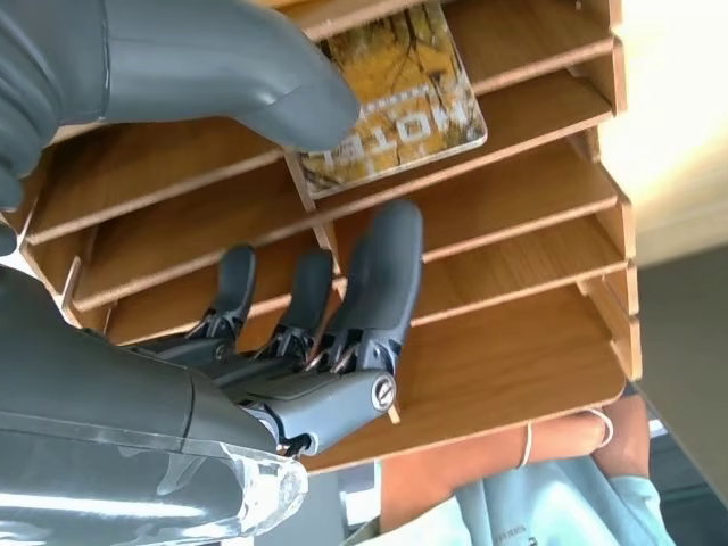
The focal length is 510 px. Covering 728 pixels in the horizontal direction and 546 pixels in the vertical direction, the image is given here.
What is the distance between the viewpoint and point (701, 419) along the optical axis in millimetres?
251

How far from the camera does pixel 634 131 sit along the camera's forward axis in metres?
0.259

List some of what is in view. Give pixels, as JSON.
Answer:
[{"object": "room key", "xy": [397, 96]}]

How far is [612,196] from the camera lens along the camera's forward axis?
180mm

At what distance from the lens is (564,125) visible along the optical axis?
0.168m

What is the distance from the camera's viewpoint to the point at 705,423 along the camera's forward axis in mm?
248
